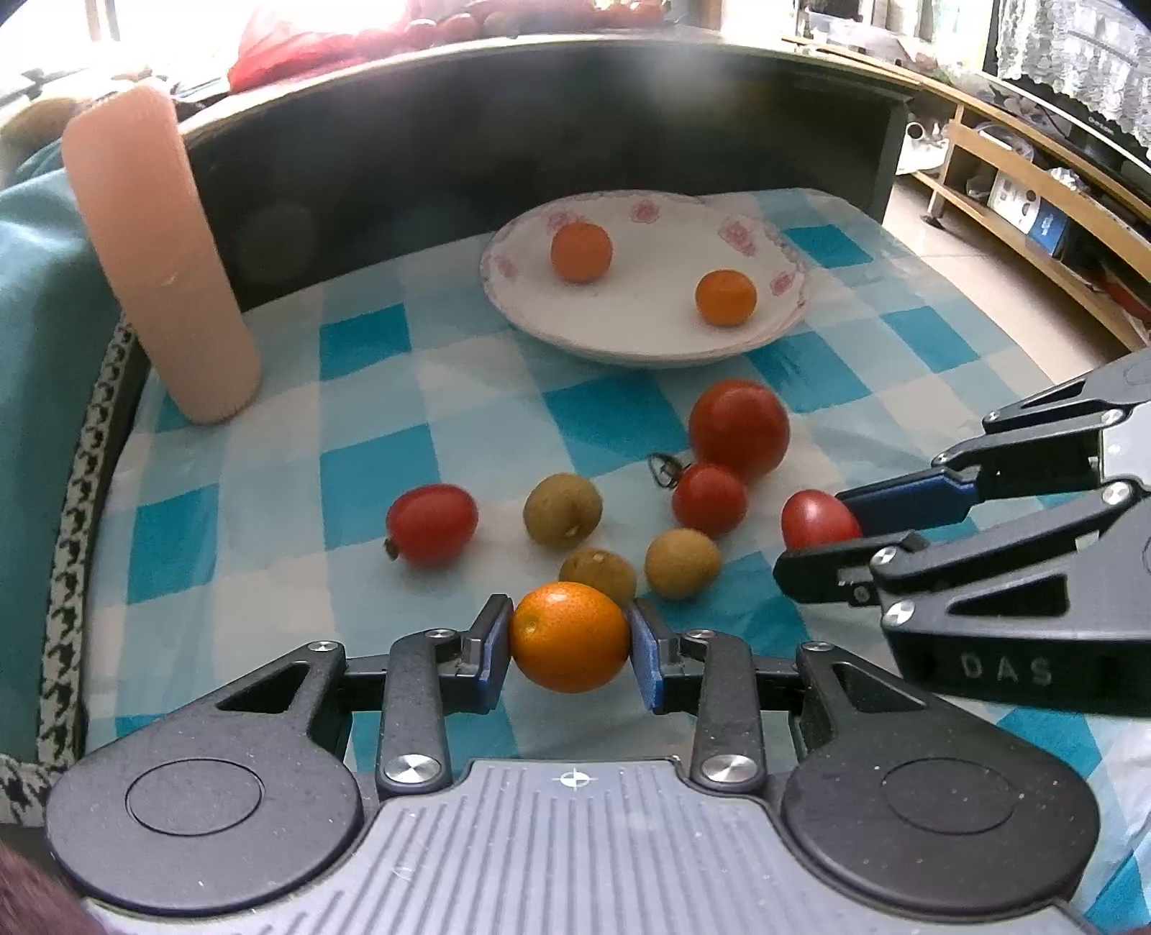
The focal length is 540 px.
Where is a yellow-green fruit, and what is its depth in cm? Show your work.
Location: (681, 563)
Edges: (649, 584), (712, 542)
Size in pixels = √((712 - 649)² + (584 - 542)²) = 76 px
Physical size ≈ 2.6 cm
Distance from the camera = focal length · physical size / size in pixels = 540 · 2.6 / 76 = 18.5 cm
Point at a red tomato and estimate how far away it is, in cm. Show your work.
Location: (433, 521)
Edges: (385, 523), (476, 526)
Size in pixels = √((476 - 385)² + (526 - 523)²) = 91 px
Physical size ≈ 3.3 cm
Distance from the camera = focal length · physical size / size in pixels = 540 · 3.3 / 91 = 19.6 cm
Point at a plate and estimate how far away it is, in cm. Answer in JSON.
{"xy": [637, 316], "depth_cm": 28.0}
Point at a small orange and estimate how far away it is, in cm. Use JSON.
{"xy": [569, 631], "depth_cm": 12.9}
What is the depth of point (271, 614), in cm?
18.4
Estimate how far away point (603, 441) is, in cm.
23.5
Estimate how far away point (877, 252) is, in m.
0.34
